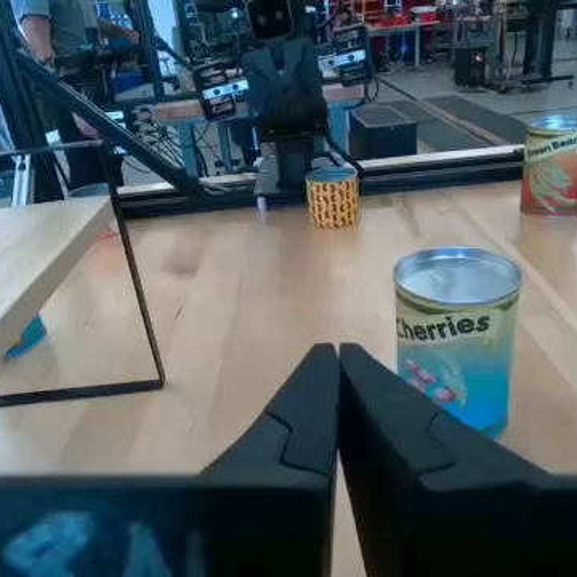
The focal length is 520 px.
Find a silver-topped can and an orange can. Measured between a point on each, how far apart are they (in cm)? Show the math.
Silver-topped can: at (457, 281), depth ≈ 28.3 cm
Orange can: at (556, 151), depth ≈ 56.6 cm
Gap in the image plane ≈ 25.1 cm
Depth gap = 56.6 - 28.3 = 28.3 cm
Straight-line distance = √(gap in the image plane² + depth gap²) = √(25.1² + 28.3²) = 37.8 cm
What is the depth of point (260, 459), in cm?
6.0
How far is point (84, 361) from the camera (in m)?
0.43
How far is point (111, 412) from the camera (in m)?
0.37
